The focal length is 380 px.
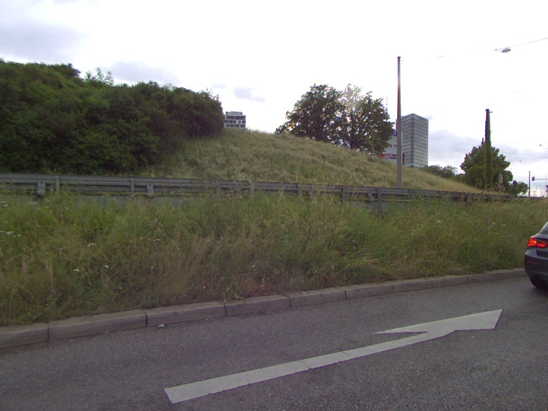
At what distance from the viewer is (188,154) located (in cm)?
2709

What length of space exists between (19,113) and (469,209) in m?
21.1

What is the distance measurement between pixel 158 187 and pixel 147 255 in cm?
286

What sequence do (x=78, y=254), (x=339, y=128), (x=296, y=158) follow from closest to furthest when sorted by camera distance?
(x=78, y=254), (x=296, y=158), (x=339, y=128)

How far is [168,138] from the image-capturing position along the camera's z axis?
26.3m

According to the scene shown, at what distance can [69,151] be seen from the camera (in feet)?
65.6

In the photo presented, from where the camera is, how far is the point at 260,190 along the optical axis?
27.1 feet

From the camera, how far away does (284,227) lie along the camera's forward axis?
266 inches

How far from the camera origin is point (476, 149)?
2867 inches

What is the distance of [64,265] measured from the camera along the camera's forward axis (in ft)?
16.5

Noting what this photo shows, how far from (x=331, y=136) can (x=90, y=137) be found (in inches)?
1591

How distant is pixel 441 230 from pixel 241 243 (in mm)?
4920

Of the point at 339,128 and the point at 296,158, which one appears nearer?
the point at 296,158

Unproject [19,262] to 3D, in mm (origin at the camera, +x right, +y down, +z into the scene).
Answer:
(-3185, 678, 4702)

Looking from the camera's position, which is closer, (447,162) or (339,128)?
(339,128)

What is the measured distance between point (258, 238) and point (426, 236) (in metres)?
3.79

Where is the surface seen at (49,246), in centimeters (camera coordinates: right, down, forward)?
(-315, 55, 529)

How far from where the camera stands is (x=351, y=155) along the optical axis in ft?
128

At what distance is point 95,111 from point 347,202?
61.3 ft

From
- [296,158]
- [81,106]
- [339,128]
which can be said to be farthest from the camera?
[339,128]

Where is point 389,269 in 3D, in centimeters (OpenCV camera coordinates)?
(204, 109, 687)

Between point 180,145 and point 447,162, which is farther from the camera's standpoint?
point 447,162

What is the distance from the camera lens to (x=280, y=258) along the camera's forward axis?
20.4 feet
